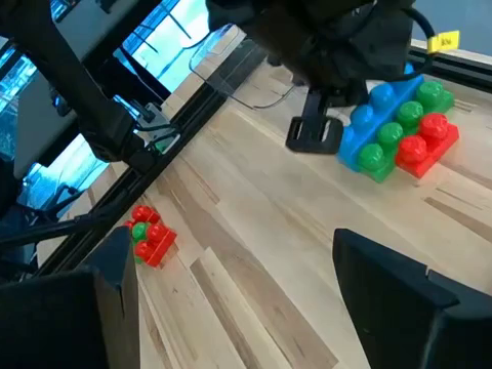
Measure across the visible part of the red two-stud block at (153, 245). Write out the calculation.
Physical span ≈ 6.1 cm
Opposite edges: (144, 260), (165, 227)
Apparent span = √((165 - 144)² + (260 - 227)²) = 39 px
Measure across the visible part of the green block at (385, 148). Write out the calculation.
Physical span ≈ 6.3 cm
Opposite edges: (366, 173), (402, 128)
Apparent span = √((402 - 366)² + (173 - 128)²) = 58 px
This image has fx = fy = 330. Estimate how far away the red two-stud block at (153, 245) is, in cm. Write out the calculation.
Depth = focal length × physical span / apparent span = 330 × 6.1 / 39 = 51.6 cm
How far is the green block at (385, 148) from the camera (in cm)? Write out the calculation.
Depth = focal length × physical span / apparent span = 330 × 6.3 / 58 = 35.8 cm
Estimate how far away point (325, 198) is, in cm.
41.5
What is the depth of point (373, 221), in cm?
36.8
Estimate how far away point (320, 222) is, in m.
0.40
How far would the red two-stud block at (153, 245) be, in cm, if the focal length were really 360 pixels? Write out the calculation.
Depth = focal length × physical span / apparent span = 360 × 6.1 / 39 = 56.3 cm
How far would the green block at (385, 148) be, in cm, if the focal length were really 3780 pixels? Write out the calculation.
Depth = focal length × physical span / apparent span = 3780 × 6.3 / 58 = 410.6 cm
